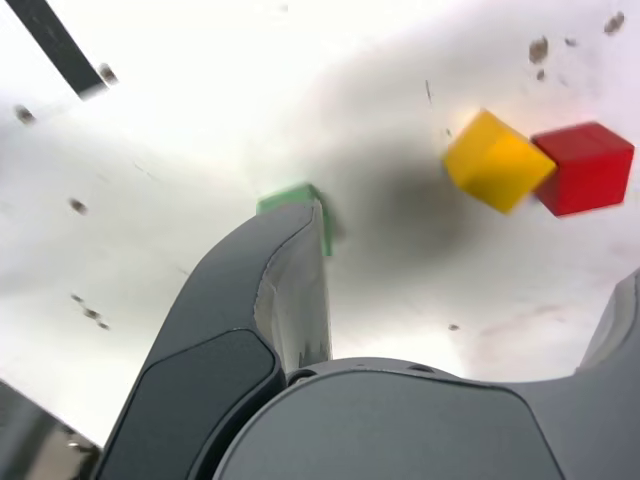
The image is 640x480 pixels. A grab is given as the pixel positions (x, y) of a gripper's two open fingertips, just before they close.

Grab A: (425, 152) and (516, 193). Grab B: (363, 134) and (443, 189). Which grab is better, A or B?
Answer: A

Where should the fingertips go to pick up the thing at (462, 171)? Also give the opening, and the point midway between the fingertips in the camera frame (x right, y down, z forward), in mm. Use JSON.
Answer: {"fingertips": [[474, 204], [505, 92]], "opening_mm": 76, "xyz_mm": [110, -56, 248]}

